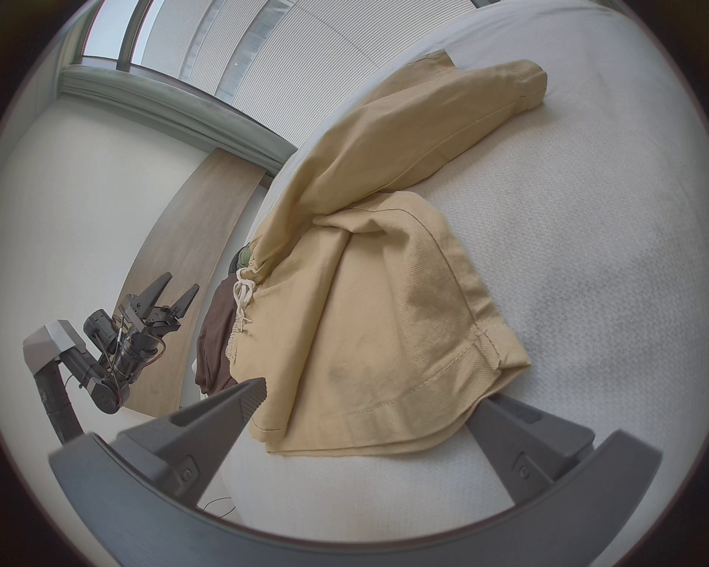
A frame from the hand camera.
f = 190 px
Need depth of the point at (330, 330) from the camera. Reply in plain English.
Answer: Judging by eye, the point at (330, 330) is 13.7 centimetres from the camera.
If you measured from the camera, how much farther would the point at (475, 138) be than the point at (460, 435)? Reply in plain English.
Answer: The difference in camera distance, the point at (475, 138) minus the point at (460, 435), is 2.8 centimetres.
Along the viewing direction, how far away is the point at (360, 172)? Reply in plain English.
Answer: The depth of the point at (360, 172) is 12.7 centimetres.
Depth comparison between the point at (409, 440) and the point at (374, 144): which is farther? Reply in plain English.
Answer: Measured from the camera, the farther of the point at (409, 440) and the point at (374, 144) is the point at (374, 144).
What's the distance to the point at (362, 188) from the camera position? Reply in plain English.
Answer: The point at (362, 188) lies at roughly 13.7 centimetres from the camera.
